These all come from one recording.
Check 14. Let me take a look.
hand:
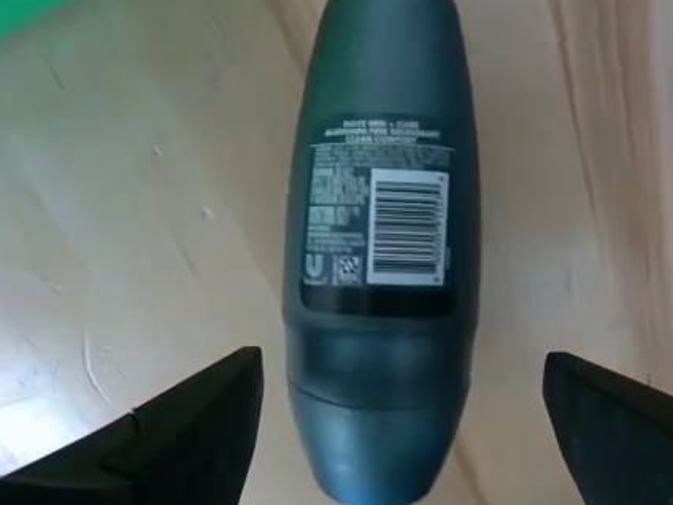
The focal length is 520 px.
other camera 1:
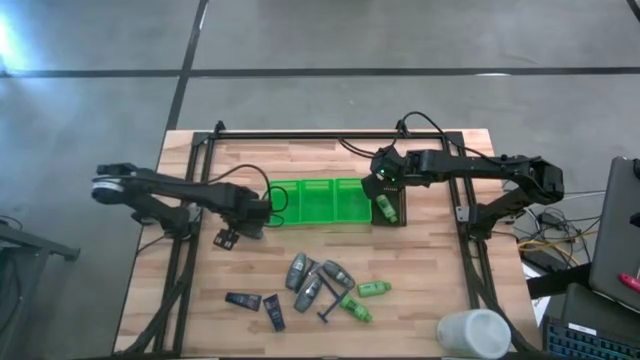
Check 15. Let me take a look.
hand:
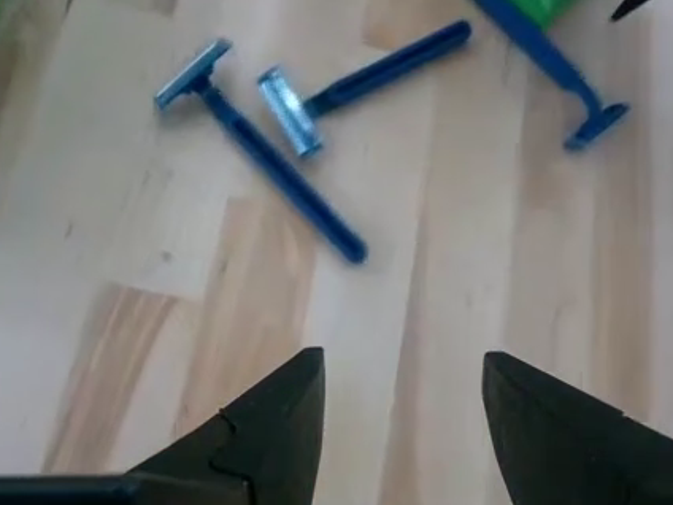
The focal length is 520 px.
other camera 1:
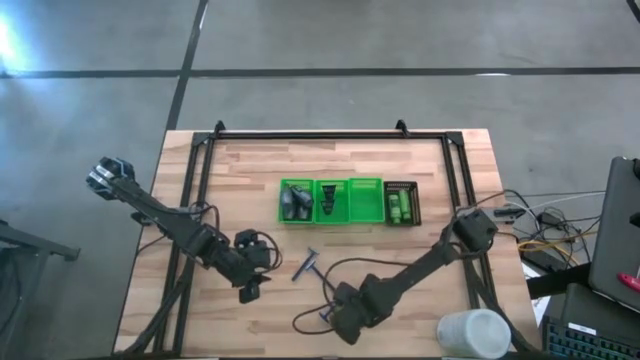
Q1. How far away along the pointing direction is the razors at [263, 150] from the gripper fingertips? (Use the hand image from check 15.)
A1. 13.5 cm

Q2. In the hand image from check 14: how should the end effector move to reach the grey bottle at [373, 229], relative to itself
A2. 0.7 cm left, 3.2 cm up, 0.7 cm back

